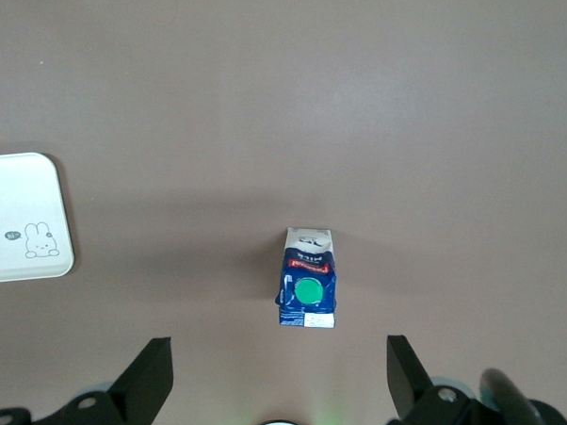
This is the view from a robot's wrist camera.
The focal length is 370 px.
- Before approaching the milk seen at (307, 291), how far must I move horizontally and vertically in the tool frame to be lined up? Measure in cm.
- right by 1.8 centimeters, down by 7.6 centimeters
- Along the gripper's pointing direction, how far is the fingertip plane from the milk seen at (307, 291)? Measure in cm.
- 28.5 centimeters
